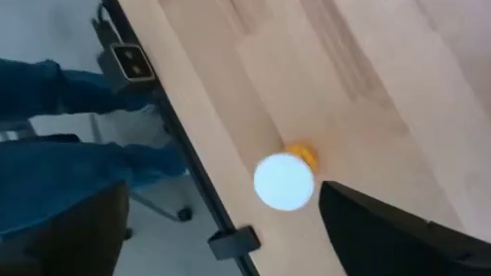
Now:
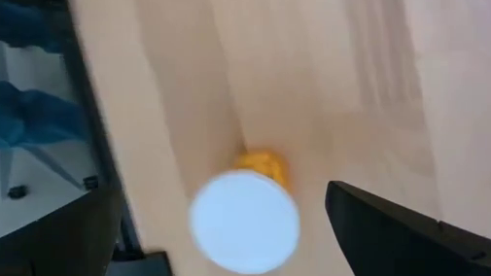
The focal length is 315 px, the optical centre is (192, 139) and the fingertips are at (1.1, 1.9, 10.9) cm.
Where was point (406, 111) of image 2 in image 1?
[377, 95]
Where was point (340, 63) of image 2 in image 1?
[327, 75]
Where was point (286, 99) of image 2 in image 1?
[301, 107]
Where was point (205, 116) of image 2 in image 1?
[254, 128]
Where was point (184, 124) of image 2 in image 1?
[242, 137]
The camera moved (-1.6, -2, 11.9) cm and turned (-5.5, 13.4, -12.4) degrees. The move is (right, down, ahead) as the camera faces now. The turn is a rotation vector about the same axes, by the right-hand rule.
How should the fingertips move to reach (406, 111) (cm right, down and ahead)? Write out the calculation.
Same point in image 1: (377, 95)
Lens distortion: small
With the camera's turn undone = (377, 95) rotated by (5.5, -13.4, 12.4) degrees = (298, 100)
Parallax in x = 298 - 406 = -108 px
Pixels from centre = 298 - 192 = 106 px
Depth = (focal length * move right - pixels from centre * move ahead) / parallax = (315 * (-1.6) - 106 * 11.9) / (-108) = (-504 - 1261.4) / (-108) = -1765.4 / (-108) = 16.3 cm
Right of the camera = (x - centre x) * depth / focal length = (406 - 192) * 16.3 / 315 = 11.1 cm
Down from the camera = (y - centre y) * depth / focal length = (111 - 139) * 16.3 / 315 = -1.4 cm
Offset = (right, down, depth) - fingertips = (11.1, -1.4, 16.3) - (1.1, 1.9, 10.9) = (10.0, -3.3, 5.4) cm
Between the fingers? no
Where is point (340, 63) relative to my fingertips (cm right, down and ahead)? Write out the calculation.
Same point in image 1: (327, 75)
Lens distortion: small
With the camera's turn undone = (327, 75) rotated by (5.5, -13.4, 12.4) degrees = (261, 70)
Parallax in x = 261 - 340 = -79 px
Pixels from centre = 261 - 192 = 69 px
Depth = (focal length * move right - pixels from centre * move ahead) / parallax = (315 * (-1.6) - 69 * 11.9) / (-79) = (-504 - 821.1) / (-79) = -1325.1 / (-79) = 16.8 cm
Right of the camera = (x - centre x) * depth / focal length = (340 - 192) * 16.8 / 315 = 7.9 cm
Down from the camera = (y - centre y) * depth / focal length = (63 - 139) * 16.8 / 315 = -4.1 cm
Offset = (right, down, depth) - fingertips = (7.9, -4.1, 16.8) - (1.1, 1.9, 10.9) = (6.8, -6.0, 5.9) cm
Between the fingers? no
